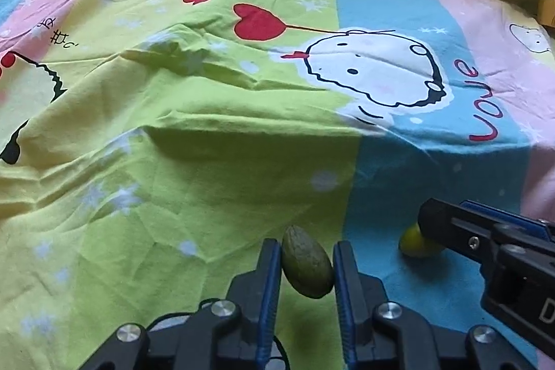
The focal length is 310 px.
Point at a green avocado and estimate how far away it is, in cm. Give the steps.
Position in the image: (305, 262)
Opposite edges: (285, 231), (324, 295)
Size in the image = sqrt((324 - 285)^2 + (295 - 231)^2) = 75 px
Physical size ≈ 2.9 cm
Distance from the camera = focal length * physical size / size in the image = 310 * 2.9 / 75 = 12.0 cm
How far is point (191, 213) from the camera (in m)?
0.125
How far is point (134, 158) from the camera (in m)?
0.118
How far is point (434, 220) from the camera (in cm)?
12.7
